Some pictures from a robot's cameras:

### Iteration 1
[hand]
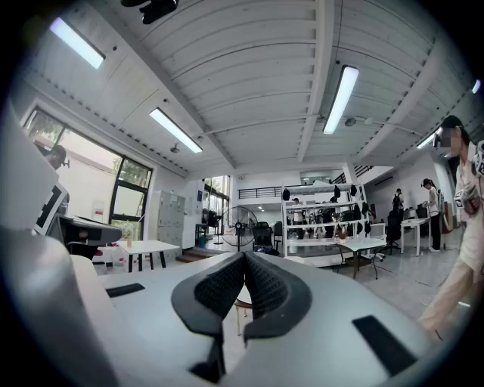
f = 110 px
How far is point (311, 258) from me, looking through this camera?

Approx. 9.2 feet

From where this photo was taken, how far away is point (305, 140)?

Approx. 8.5 feet

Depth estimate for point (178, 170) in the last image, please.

Approx. 14.0 feet

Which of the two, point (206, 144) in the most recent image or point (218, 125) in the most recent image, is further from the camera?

Point (206, 144) in the most recent image


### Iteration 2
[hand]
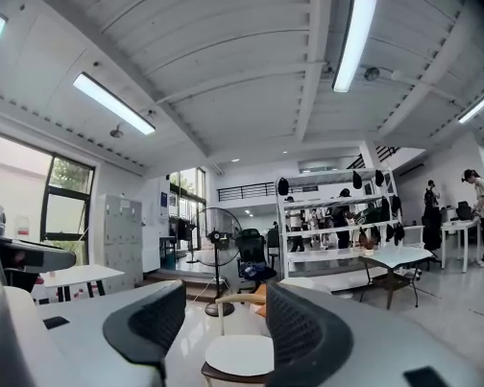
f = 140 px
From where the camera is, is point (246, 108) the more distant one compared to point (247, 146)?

No

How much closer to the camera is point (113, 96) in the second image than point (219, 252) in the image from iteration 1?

8.0 feet

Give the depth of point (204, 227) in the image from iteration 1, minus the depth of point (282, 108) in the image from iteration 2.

9.3 feet

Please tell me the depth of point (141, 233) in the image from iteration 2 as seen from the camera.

Approx. 10.6 feet

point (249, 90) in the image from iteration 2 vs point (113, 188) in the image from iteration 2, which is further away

Point (113, 188) in the image from iteration 2

